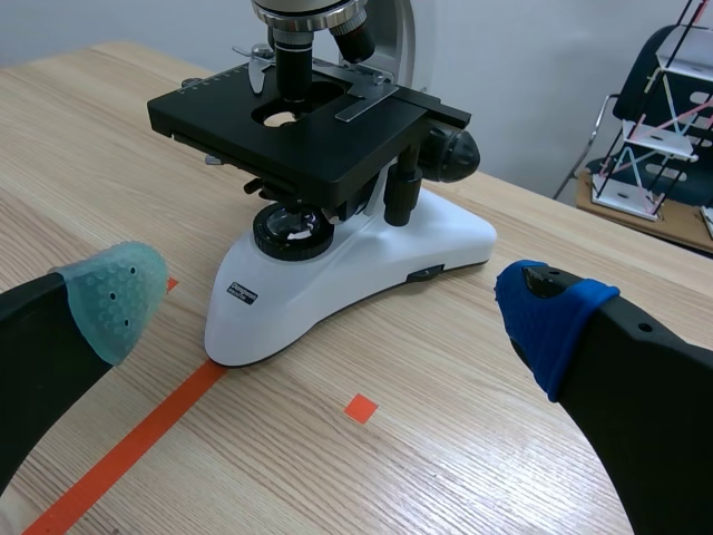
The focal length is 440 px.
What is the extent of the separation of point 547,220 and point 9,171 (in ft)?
2.119

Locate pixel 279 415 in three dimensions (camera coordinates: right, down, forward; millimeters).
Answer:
(-63, 112, 325)

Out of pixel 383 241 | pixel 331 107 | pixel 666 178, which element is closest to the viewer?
pixel 331 107

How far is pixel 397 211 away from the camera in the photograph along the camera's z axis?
1.160 feet

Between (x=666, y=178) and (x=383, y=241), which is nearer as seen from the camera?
(x=383, y=241)

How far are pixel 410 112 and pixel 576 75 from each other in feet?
3.884

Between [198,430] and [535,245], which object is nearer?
[198,430]

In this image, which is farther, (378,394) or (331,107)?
(378,394)

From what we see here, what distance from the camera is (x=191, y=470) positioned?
29.1cm

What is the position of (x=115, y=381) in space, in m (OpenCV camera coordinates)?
(-0.190, 0.089, 0.330)

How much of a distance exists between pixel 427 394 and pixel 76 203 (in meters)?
0.423

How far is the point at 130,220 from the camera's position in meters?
0.463

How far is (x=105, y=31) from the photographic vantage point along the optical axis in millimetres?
1350

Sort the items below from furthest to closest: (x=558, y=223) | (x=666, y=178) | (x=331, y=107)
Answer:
1. (x=666, y=178)
2. (x=558, y=223)
3. (x=331, y=107)

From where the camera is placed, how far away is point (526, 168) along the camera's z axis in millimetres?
1458

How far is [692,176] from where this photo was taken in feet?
3.535

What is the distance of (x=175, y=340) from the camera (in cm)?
36.2

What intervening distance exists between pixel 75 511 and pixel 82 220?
0.980 feet

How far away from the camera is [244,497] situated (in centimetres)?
28.2

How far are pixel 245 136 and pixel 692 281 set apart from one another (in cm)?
50.8

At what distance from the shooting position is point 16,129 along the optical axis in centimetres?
56.5

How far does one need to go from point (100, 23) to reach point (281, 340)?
1485 millimetres

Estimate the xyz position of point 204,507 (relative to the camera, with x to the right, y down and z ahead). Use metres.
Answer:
(-0.102, 0.155, 0.276)
